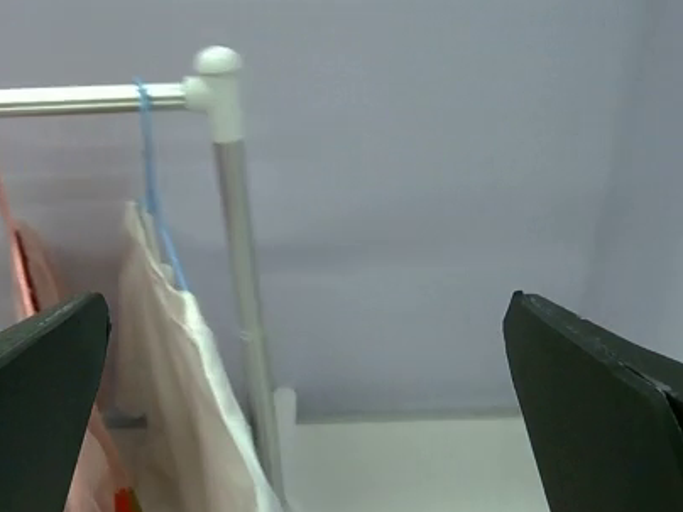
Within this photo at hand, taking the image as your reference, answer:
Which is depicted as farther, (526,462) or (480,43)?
(526,462)

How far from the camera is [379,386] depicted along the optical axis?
0.83 meters

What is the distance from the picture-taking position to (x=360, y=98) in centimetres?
63.6

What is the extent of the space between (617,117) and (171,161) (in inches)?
17.54

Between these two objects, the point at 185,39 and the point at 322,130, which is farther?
the point at 322,130

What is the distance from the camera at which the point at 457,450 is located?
0.78 m

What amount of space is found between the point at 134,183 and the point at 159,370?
19.1cm

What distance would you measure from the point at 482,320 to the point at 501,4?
1.169 ft

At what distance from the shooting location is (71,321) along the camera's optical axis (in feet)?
0.43

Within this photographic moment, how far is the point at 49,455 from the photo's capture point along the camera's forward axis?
0.12m

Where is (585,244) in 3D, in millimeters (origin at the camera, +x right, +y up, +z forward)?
(265, 14, 742)

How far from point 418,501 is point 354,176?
34.6cm

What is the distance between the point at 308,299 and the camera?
29.81 inches

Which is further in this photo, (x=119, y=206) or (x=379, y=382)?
(x=379, y=382)

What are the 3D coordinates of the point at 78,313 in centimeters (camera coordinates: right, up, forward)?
(-5.4, -1.2, 13.6)

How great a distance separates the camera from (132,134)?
25.22 inches

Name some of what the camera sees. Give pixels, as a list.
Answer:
- hanger (22,271)

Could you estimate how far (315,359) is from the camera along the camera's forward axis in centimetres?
80.2
